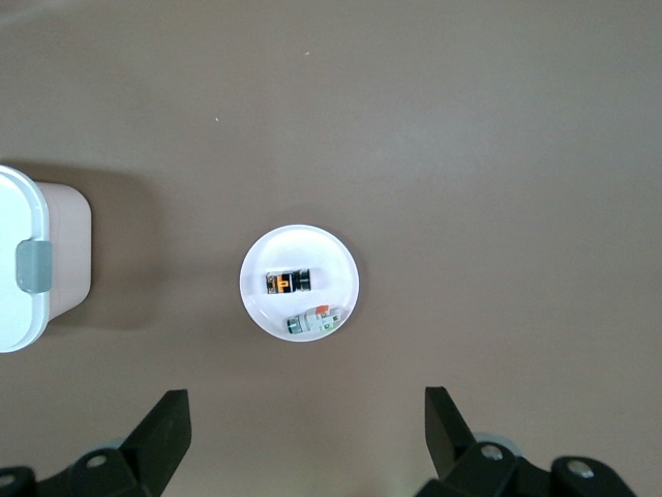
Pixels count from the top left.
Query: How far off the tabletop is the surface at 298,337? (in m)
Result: 0.021 m
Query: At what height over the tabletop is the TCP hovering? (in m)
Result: 0.467 m
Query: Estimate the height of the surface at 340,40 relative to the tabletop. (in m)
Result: 0.000 m
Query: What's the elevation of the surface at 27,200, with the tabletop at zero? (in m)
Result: 0.148 m
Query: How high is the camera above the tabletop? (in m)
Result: 0.621 m
